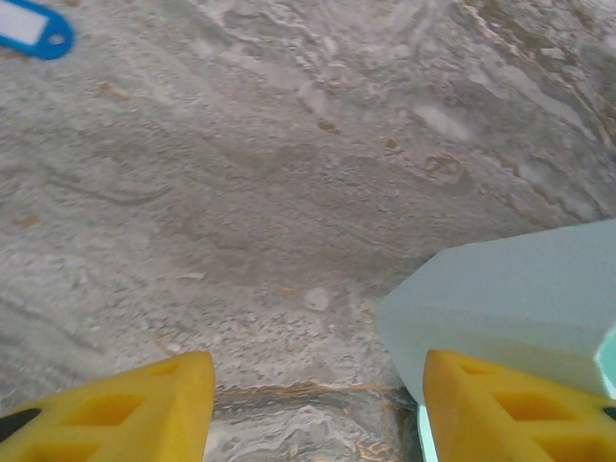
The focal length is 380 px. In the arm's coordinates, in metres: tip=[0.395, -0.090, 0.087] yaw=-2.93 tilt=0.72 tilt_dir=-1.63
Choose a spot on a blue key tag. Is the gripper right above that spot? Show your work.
Blue key tag: at (34, 27)
Spot straight below the gripper: (279, 354)
Gap right in the image ≈ -0.109 m
Gap up in the image ≈ 0.133 m
Image right, in the arm's axes = (cos(yaw), sin(yaw)) = (cos(-2.93), sin(-2.93)) = (-0.978, -0.210)
Image up, in the arm's axes = (-sin(yaw), cos(yaw)) = (0.210, -0.978)
Move = gap right × image right + gap up × image up = -0.109 × (-0.978, -0.210) + 0.133 × (0.210, -0.978) = (0.135, -0.107) m
Target = tip + move = (0.395, -0.090) + (0.135, -0.107) = (0.530, -0.197) m
Distance to move = √(0.135² + (-0.107)²) = 0.172 m
Lined up (within 0.02 m)? 0.172 ≥ 0.02, so no
